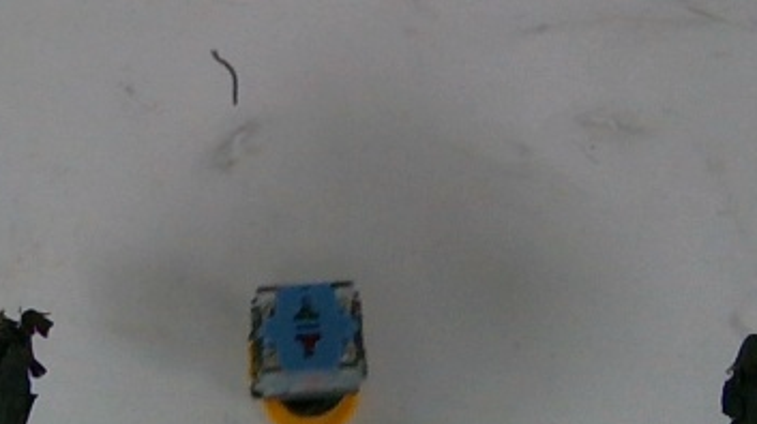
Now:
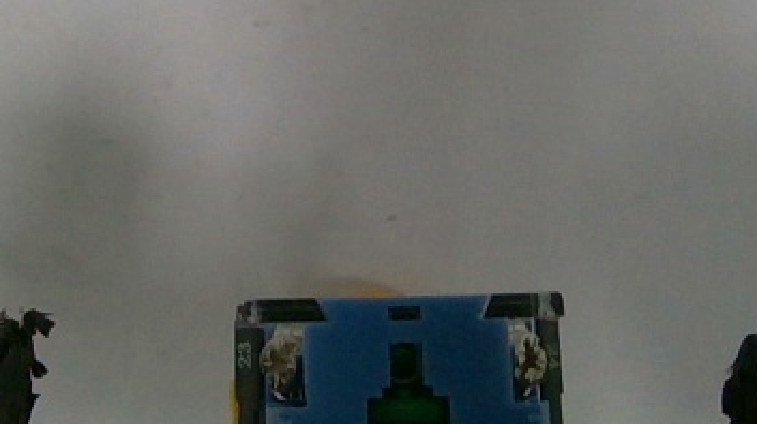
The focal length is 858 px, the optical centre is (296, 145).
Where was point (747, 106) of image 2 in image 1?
[477, 250]
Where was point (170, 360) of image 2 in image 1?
[214, 374]
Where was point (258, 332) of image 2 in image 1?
[257, 298]
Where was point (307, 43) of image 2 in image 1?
[274, 231]
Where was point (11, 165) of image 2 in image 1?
[136, 290]
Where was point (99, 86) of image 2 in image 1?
[177, 253]
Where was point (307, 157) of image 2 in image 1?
[276, 281]
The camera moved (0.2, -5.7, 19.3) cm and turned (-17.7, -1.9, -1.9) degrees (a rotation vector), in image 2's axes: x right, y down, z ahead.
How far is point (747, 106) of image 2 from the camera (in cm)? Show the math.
In image 1: (477, 250)
Lens distortion: small
With the camera's turn undone = (477, 250) rotated by (17.7, 1.9, 1.9) degrees = (510, -11)
Shift in x = 510 - 747 = -237 px
Pixels from centre = 510 - 296 = 214 px
Depth = (focal length * move right - pixels from centre * move ahead) / shift = (858 * 0.2 - 214 * 19.3) / (-237) = (171.6 - 4130.2) / (-237) = -3958.6 / (-237) = 16.7 cm
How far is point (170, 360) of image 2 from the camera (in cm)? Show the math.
In image 1: (214, 374)
Lens distortion: small
With the camera's turn undone = (214, 374) rotated by (17.7, 1.9, 1.9) degrees = (242, 101)
Shift in y = 101 - 360 = -259 px
Pixels from centre = 101 - 145 = -44 px
Depth = (focal length * move down - pixels from centre * move ahead) / shift = (858 * (-5.7) - (-44) * 19.3) / (-259) = (-4890.6 - (-849.2)) / (-259) = -4041.4 / (-259) = 15.6 cm
